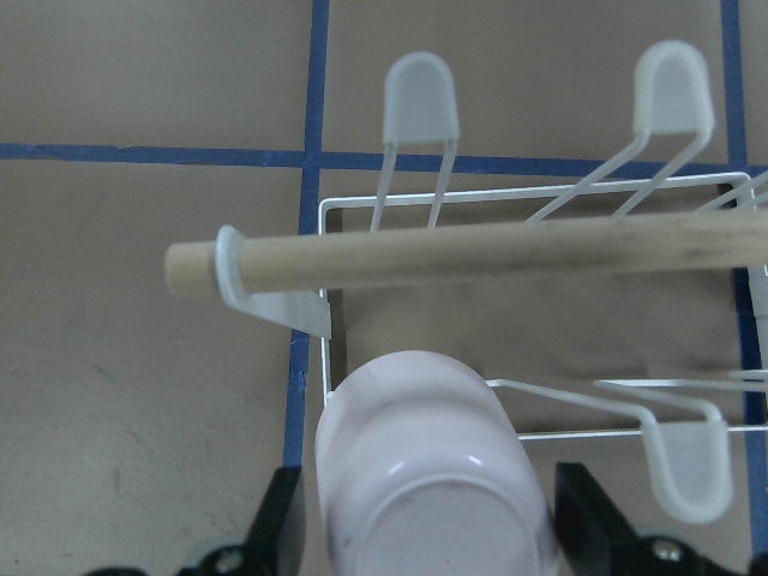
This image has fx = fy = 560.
- So how far away from us is the small pale pink plastic tumbler in this picture? Write numbers in words.
- thirteen centimetres
- Quick one: lateral offset from the jaws to the wooden-tipped rod? Write numbers in words.
- one centimetre right
- you need to point at the wooden-tipped rod - up or down in your camera picture?
- up
